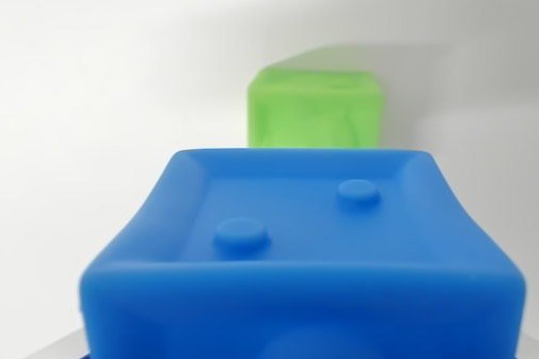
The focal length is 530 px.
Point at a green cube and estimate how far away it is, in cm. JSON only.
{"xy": [298, 107], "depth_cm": 20.7}
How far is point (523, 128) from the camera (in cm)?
26.2
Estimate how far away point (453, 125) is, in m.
0.261
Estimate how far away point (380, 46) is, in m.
0.251
